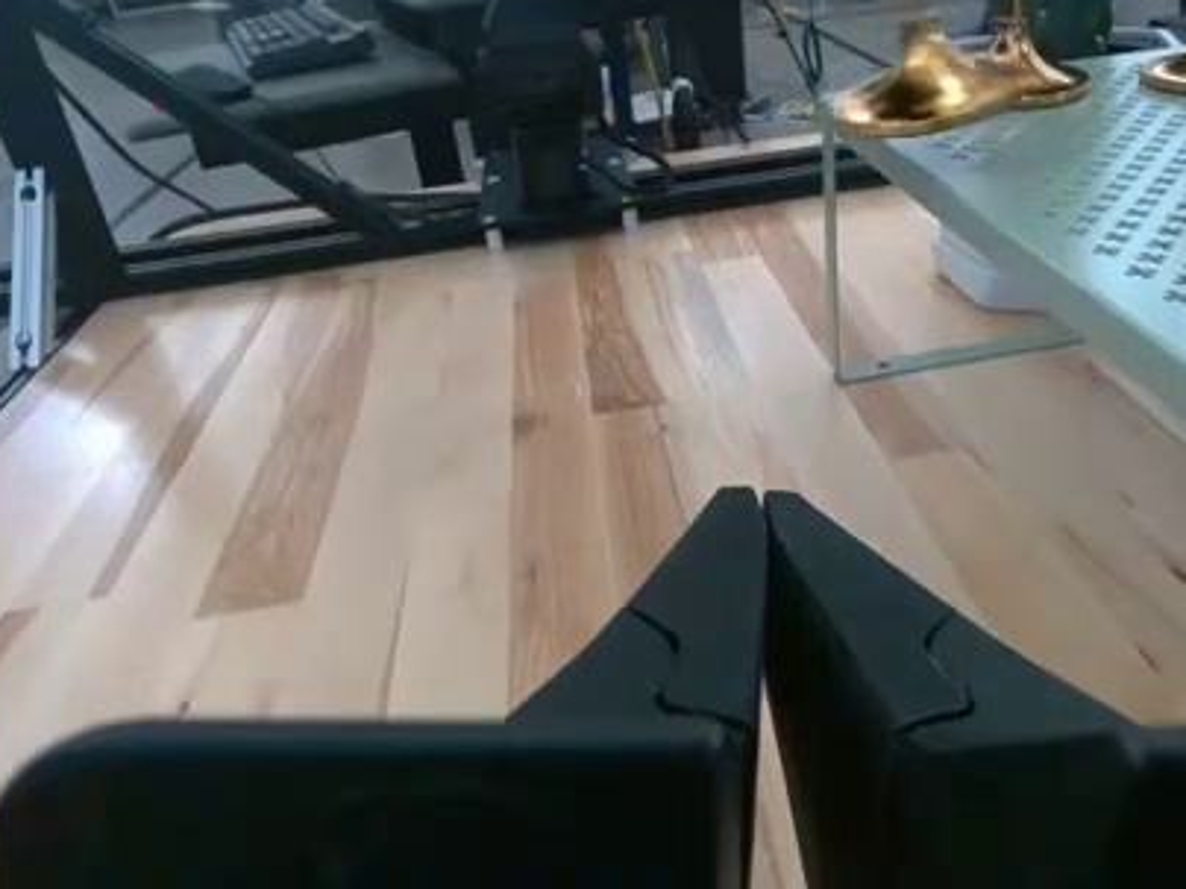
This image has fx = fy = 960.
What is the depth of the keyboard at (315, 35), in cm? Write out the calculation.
Real size: about 16.7 cm
Opposite edges: (232, 52), (367, 26)
Apparent size = sqrt((367 - 232)^2 + (52 - 26)^2) = 137 px
Distance from the camera = focal length * real size / apparent size = 960 * 16.7 / 137 = 117.0 cm
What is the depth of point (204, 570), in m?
0.423
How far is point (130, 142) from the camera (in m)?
0.715
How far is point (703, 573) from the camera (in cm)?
8.1
